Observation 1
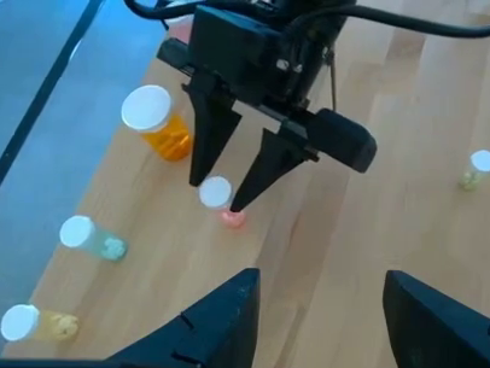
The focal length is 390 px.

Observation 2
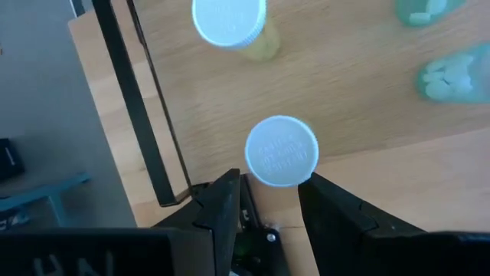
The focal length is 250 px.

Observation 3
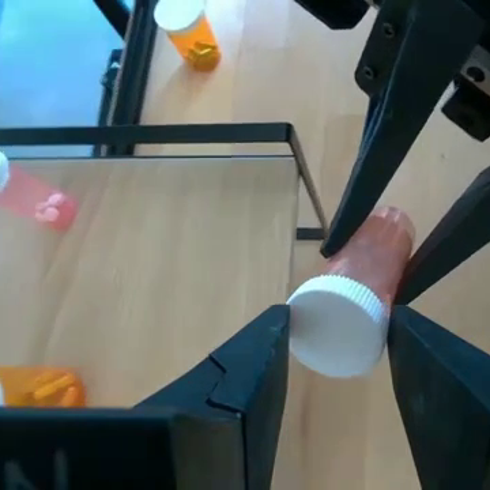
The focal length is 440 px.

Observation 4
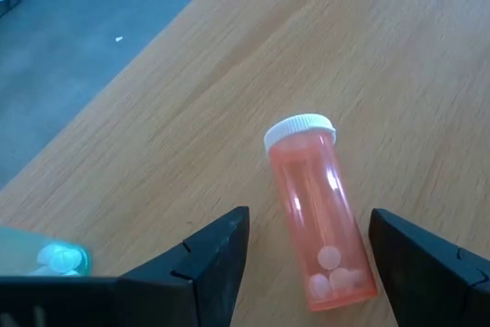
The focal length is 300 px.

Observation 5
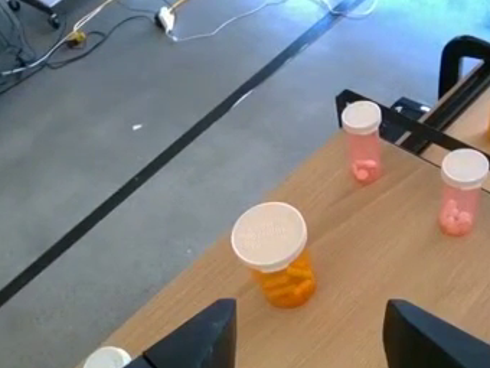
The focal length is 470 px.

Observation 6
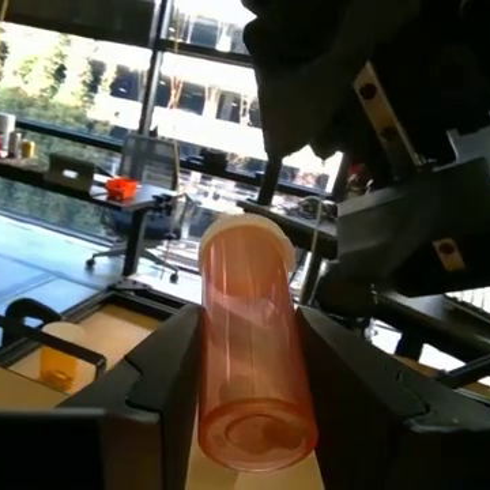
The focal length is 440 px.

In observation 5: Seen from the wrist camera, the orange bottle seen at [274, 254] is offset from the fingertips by 0.6 cm to the left.
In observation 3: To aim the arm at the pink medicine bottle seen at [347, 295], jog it 0.2 cm to the right and 0.6 cm up.
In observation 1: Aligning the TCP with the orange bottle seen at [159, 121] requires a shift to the left.
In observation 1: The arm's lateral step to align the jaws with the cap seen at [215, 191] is 7.0 cm to the left.
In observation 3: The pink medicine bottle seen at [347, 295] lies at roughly 11.2 cm from the camera.
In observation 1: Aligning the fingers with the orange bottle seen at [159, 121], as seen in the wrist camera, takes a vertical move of 2.1 cm up.
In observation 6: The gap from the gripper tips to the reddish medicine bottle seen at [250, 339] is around 1.3 cm.
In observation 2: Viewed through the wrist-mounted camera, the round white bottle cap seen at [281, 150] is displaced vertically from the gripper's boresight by 2.4 cm up.
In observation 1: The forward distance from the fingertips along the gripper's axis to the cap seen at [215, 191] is 21.2 cm.
